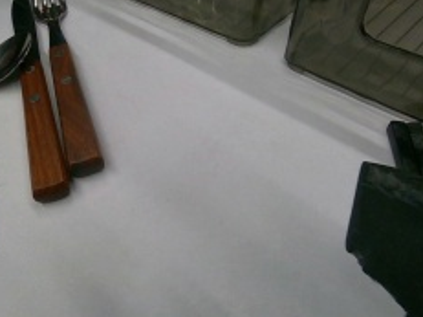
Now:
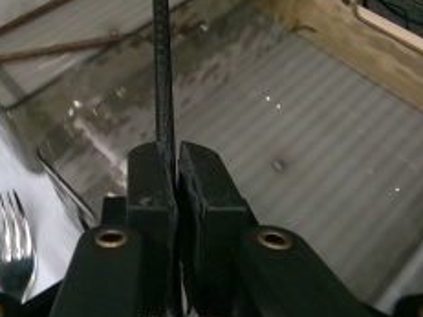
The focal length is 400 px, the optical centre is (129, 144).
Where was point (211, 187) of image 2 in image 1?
on the gripper
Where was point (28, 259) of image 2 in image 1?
[58, 5]
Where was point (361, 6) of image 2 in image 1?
out of view
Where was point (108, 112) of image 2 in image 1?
out of view
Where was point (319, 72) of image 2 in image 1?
out of view
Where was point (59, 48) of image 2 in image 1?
out of view
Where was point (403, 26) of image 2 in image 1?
out of view
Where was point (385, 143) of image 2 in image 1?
out of view
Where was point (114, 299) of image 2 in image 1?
on the gripper
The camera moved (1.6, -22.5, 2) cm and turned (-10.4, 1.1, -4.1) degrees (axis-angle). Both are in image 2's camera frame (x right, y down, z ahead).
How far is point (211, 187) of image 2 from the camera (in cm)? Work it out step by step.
Same point in image 1: it moves with the camera, so can't triangulate
Estimated depth ≈ 7.7 cm
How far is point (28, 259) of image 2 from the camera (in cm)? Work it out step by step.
Same point in image 1: (58, 5)
Lens distortion: small
With the camera's turn undone = (58, 5) rotated by (10.4, -1.1, 4.1) degrees = (57, -89)
Parallax in y = -89 - 259 = -348 px
Pixels from centre = -89 - 144 = -233 px
Depth = (focal length × move down - pixels from centre × move ahead) / parallax = (400 × (-22.5) - (-233) × 2) / (-348) = (-9000 - (-466)) / (-348) = -8534 / (-348) = 24.5 cm
